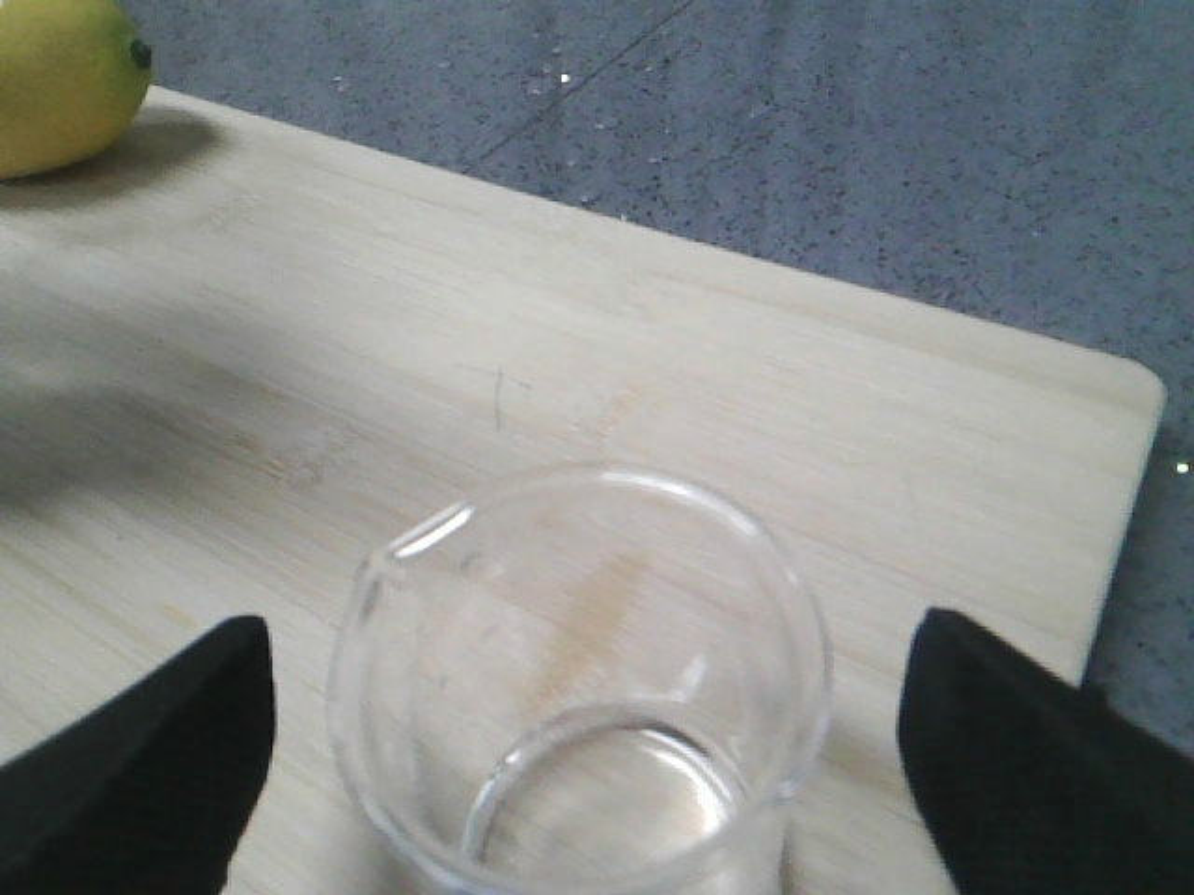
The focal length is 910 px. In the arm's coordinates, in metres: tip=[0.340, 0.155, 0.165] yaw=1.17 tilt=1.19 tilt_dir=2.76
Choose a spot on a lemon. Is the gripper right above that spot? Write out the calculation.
Lemon: pixel (71, 55)
Where the gripper would land: (622, 791)
Error right in the picture ≈ -0.144 m
Error up in the picture ≈ 0.199 m
Picture right, in the arm's axes = (cos(yaw), sin(yaw)) = (cos(1.17), sin(1.17)) = (0.390, 0.921)
Picture up, in the arm's axes = (-sin(yaw), cos(yaw)) = (-0.921, 0.390)
Move = error right × picture right + error up × picture up = -0.144 × (0.390, 0.921) + 0.199 × (-0.921, 0.390) = (-0.239, -0.055) m
New position = tip + move = (0.340, 0.155) + (-0.239, -0.055) = (0.101, 0.100) m
Length of the move = √((-0.239)² + (-0.055)²) = 0.245 m
Lined up (within 0.02 m)? 0.245 ≥ 0.02, so no
